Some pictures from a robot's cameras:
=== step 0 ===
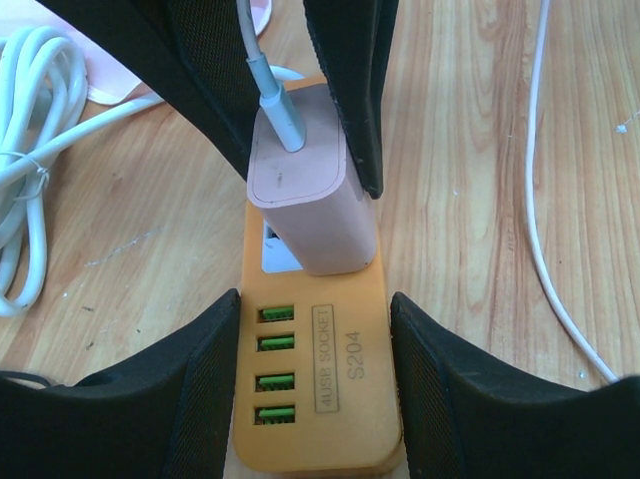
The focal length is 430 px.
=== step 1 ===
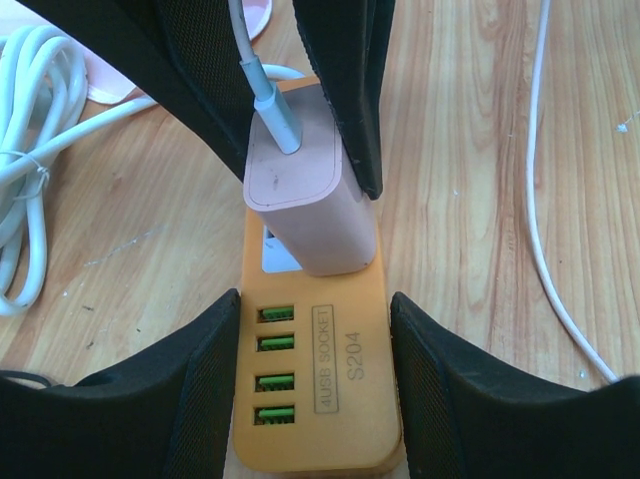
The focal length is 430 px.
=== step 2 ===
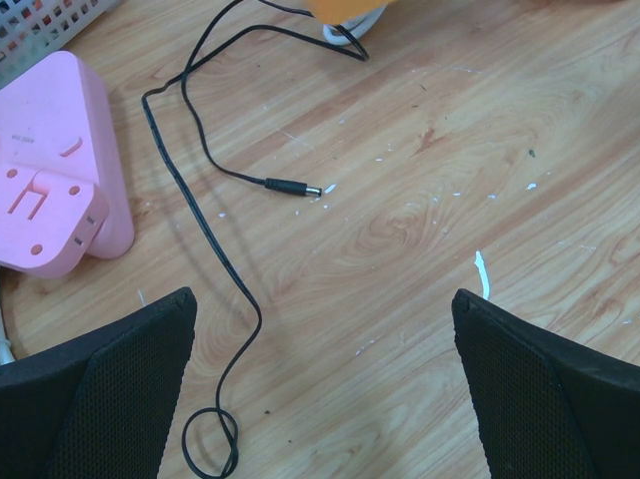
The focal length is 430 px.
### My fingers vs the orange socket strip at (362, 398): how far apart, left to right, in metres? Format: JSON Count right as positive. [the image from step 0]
{"right_m": 0.012}

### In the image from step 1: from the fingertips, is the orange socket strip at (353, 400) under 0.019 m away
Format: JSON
{"result": false}

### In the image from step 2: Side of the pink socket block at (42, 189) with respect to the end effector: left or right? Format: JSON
{"result": "left"}

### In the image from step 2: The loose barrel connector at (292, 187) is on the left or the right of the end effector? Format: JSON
{"result": "left"}

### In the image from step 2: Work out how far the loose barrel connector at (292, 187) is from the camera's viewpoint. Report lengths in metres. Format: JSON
{"result_m": 0.271}

